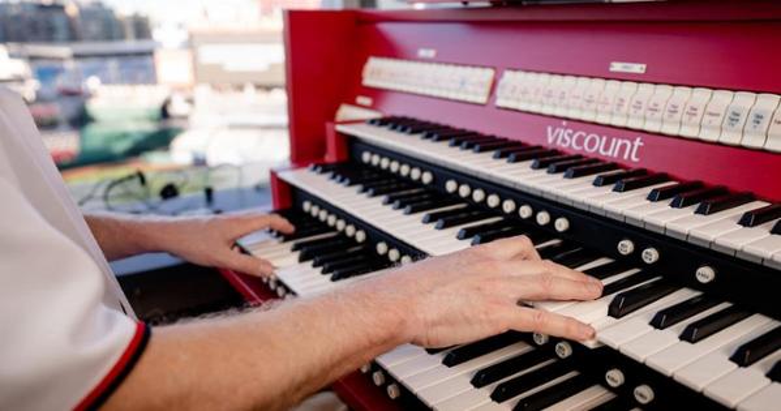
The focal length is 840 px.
Ranking the white key located at (x=702, y=347) and the spot at pixel (x=686, y=56) by depth, the farther comes out as the spot at pixel (x=686, y=56).
The direct distance between the white key located at (x=702, y=347) and the black key located at (x=510, y=367) works out to 175 mm.
From the viewpoint of this photo, the black key located at (x=510, y=367) is 771 mm away.
The picture puts the spot at pixel (x=198, y=253) at a depth of 1054 mm.
The direct distance between the spot at pixel (x=649, y=98) and the spot at pixel (x=198, y=253) works out to 571 mm.
